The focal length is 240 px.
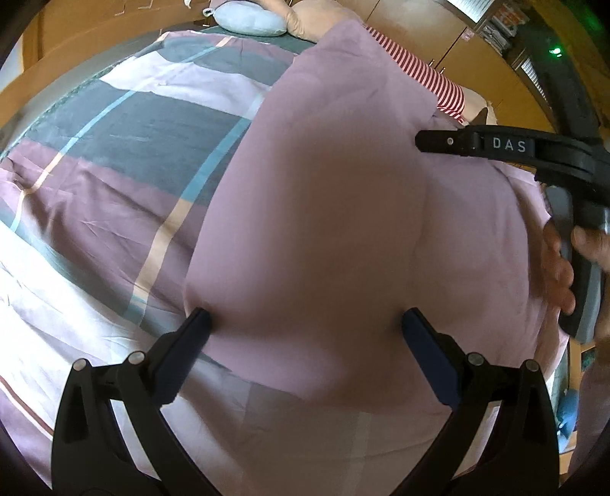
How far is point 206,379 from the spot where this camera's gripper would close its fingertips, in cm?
9.1

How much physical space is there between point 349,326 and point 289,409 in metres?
0.09

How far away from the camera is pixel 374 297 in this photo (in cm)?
11.6

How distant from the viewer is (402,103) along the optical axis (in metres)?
0.15

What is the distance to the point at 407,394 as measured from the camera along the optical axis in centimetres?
10.3

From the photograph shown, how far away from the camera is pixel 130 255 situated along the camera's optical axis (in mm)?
148

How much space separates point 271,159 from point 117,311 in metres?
0.15

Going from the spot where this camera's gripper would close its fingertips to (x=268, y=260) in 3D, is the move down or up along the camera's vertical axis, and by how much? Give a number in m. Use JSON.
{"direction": "up", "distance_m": 0.026}

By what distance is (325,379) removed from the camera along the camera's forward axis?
10.6cm

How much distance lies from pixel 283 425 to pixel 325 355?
0.09 m

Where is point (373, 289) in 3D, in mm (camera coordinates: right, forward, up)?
(36, 117, -24)

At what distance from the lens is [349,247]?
12.1cm

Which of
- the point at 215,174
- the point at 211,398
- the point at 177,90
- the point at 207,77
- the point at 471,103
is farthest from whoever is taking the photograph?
the point at 471,103

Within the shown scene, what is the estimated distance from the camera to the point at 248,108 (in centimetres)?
28.4

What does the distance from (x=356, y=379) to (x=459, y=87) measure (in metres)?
1.08

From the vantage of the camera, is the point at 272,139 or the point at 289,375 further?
the point at 272,139

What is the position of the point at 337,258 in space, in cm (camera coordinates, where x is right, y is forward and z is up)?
(1.7, 11.9, -0.8)

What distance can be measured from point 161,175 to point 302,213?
6.33 inches

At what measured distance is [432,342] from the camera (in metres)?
0.08

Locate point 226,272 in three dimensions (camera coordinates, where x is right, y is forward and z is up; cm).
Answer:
(-4.0, 11.3, -1.5)

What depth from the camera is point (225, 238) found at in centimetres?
11.9

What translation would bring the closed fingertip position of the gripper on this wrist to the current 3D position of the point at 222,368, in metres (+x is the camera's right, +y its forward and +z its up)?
(-0.058, 0.010, -0.054)

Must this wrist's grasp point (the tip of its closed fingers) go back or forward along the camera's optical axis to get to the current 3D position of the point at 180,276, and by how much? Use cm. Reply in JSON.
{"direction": "forward", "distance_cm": 2.7}

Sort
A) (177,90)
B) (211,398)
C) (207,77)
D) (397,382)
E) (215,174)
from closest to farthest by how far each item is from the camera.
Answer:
(397,382), (211,398), (215,174), (177,90), (207,77)

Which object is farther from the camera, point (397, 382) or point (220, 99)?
point (220, 99)

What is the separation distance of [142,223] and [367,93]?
0.21 m

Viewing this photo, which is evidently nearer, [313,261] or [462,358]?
[462,358]
